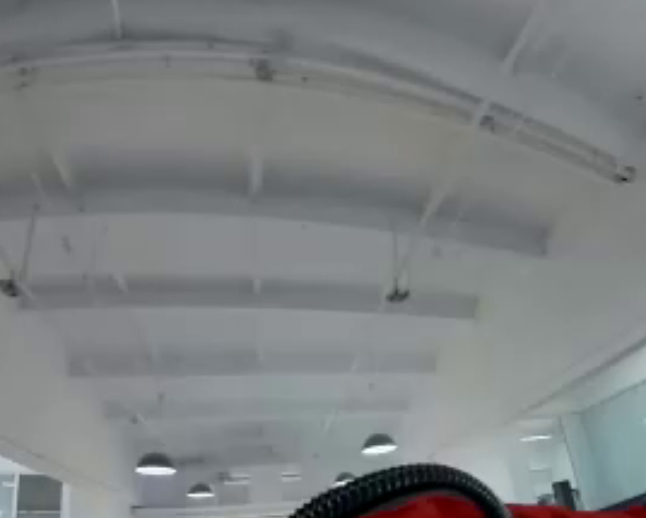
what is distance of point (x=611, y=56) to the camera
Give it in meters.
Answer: 2.06
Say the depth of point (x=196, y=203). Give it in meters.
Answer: 3.48
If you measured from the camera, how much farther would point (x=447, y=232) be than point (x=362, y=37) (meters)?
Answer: 1.30
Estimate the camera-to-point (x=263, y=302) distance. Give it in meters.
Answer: 4.36
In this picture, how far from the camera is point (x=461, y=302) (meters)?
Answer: 4.52
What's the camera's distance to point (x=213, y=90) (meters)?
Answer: 2.72
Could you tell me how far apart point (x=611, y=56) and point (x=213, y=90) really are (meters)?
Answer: 2.76
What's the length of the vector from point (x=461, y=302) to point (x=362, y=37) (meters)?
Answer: 3.34
